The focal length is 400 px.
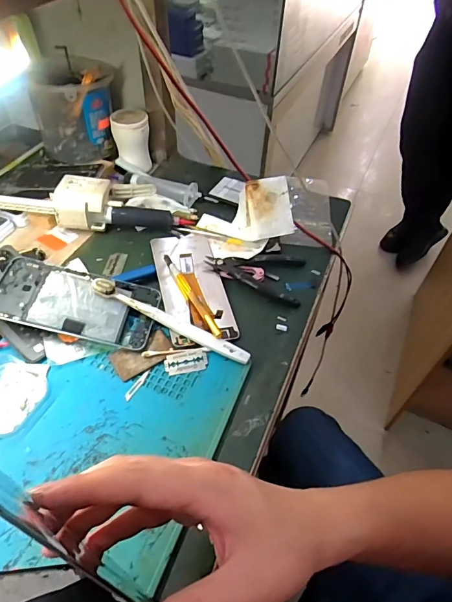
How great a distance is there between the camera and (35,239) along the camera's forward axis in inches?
20.80

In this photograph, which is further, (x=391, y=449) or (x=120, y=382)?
(x=391, y=449)

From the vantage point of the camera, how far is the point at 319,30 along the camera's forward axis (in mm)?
1325

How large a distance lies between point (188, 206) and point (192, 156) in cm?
14.2

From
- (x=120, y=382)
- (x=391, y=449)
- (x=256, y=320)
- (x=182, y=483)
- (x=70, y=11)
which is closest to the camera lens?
(x=182, y=483)

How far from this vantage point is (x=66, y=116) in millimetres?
563

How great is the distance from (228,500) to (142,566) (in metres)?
0.14

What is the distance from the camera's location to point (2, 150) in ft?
2.12

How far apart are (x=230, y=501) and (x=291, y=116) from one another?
206.8 centimetres

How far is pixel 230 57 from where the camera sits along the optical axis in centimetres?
113.6

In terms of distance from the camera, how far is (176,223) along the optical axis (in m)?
0.53

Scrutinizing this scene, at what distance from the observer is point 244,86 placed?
1161 millimetres

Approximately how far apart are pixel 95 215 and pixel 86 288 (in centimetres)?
11.9

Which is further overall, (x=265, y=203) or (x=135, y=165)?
(x=135, y=165)

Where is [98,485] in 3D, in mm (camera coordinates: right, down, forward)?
(-59, 85, 185)

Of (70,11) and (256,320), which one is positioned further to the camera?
(70,11)

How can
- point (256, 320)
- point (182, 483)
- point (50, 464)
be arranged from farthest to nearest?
1. point (256, 320)
2. point (50, 464)
3. point (182, 483)

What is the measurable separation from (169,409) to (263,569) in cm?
19.6

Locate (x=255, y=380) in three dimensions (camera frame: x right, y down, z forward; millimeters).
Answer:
(29, 78, 394)

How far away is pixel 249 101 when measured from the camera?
3.813 feet

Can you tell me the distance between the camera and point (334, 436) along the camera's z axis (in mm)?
614

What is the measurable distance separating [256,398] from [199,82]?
1.11 metres

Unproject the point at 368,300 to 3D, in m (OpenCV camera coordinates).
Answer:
(0.621, -0.004, 1.744)
